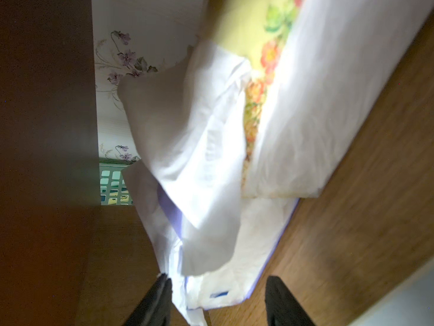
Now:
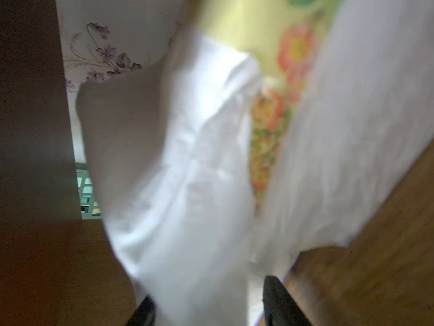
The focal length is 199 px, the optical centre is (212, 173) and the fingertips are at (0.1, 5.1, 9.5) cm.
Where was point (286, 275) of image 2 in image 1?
[281, 234]
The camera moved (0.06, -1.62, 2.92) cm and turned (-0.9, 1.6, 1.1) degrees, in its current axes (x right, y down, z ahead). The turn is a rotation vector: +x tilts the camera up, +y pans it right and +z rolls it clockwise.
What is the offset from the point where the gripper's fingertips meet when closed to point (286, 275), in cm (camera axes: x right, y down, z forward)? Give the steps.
In image 1: (281, 234)
Lens distortion: small
Corrected for the turn = (281, 234) rotated by (0.9, -1.6, -1.1) degrees = (276, 229)
Parallax in y = 229 − 275 = -46 px
Pixels from centre = 229 − 173 = 56 px
Depth = (focal length × move down − pixels from centre × move ahead) ÷ parallax = (199 × (-1.62) − 56 × 2.92) ÷ (-46) = (-322.38 − 163.52) ÷ (-46) = -485.9 ÷ (-46) = 10.6 cm
Right of the camera ≈ 3.9 cm
Down from the camera ≈ 5.1 cm
From the fingertips = (right, down, depth) − fingertips = (3.9, 5.1, 10.6) − (0.1, 5.1, 9.5) = (3.8, 0.0, 1.1) cm
Between the fingers? maybe
